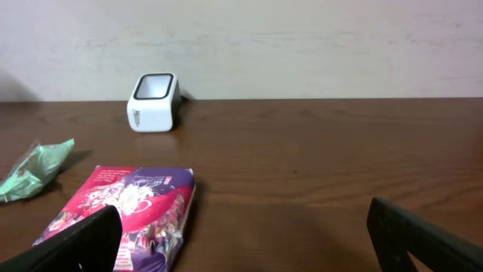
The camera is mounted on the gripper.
Question: Judging sizes from this photo as if everything were the same distance away, would you underestimate or overestimate the size of the white barcode scanner relative to the purple liner pack?
Answer: underestimate

Question: If the rule is 'grab the purple liner pack unless it is farther from the camera than the white barcode scanner', should the purple liner pack be grabbed?
Answer: yes

Question: Which way should the wrist camera pan, right or left, to bring the purple liner pack to the middle of the image?
Answer: left

Question: In the picture, is moving to the purple liner pack from the centre a move away from or towards the right edge?
Answer: away from

